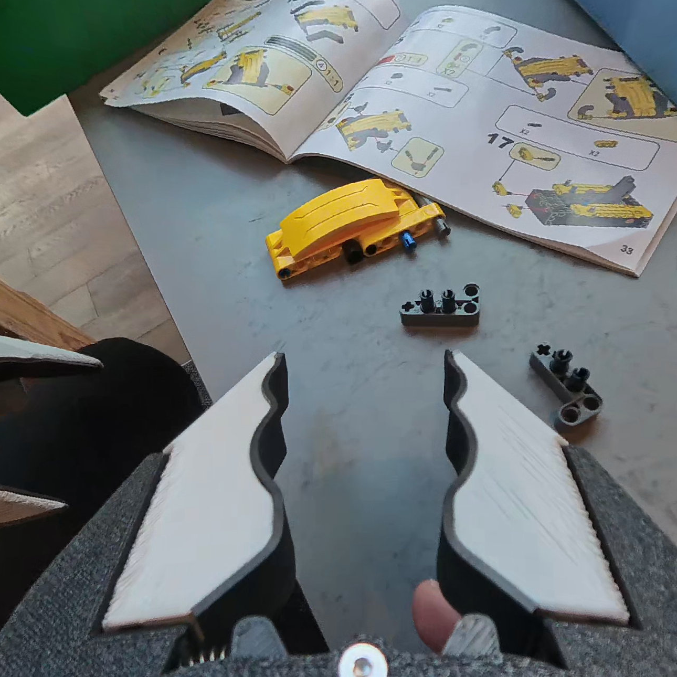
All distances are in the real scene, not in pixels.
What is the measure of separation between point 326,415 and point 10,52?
1.135 ft

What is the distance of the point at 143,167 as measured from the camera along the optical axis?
28.8cm

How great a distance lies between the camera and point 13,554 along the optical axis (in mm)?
246

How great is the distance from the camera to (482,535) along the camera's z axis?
0.067 m

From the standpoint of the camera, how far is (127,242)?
1.429m

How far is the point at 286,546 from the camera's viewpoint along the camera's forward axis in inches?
2.82

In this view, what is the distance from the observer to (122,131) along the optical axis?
0.316 metres

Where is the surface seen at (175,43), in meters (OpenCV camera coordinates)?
(-0.115, -0.206, 0.355)

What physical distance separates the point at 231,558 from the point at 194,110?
0.893 feet

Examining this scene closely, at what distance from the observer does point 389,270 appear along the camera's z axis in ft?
0.633

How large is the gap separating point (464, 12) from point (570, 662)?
1.002 ft

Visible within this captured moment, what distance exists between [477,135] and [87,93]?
0.980 feet

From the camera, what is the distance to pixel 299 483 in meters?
0.150

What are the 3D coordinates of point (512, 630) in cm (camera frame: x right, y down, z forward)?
(2.7, 4.5, 5.7)

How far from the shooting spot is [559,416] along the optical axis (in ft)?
0.429

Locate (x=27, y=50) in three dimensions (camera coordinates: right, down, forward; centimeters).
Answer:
(-20.7, -18.7, 33.6)
